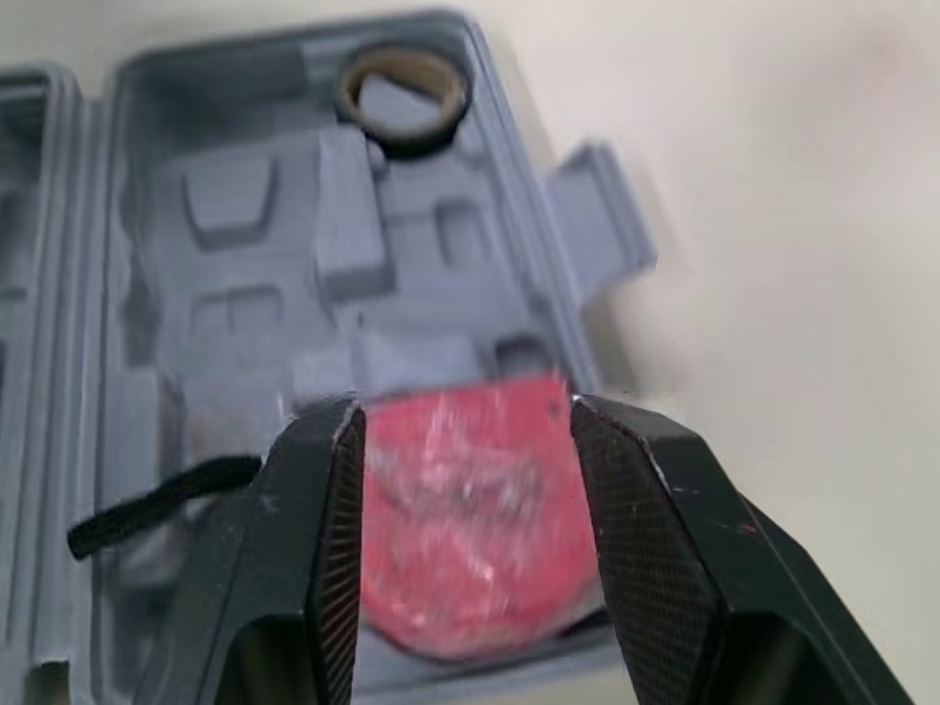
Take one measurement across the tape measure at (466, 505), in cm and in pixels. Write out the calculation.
Actual span ≈ 5.8 cm
Edge pixels: (449, 389), (490, 657)
Apparent span = sqrt((490 - 449)^2 + (657 - 389)^2) = 271 px
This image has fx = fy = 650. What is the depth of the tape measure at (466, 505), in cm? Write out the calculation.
Depth = focal length * actual span / apparent span = 650 * 5.8 / 271 = 13.9 cm
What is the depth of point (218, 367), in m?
0.170
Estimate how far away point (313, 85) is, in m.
0.214
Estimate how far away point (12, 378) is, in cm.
16.3
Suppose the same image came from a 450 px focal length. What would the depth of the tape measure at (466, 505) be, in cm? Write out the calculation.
Depth = focal length * actual span / apparent span = 450 * 5.8 / 271 = 9.6 cm
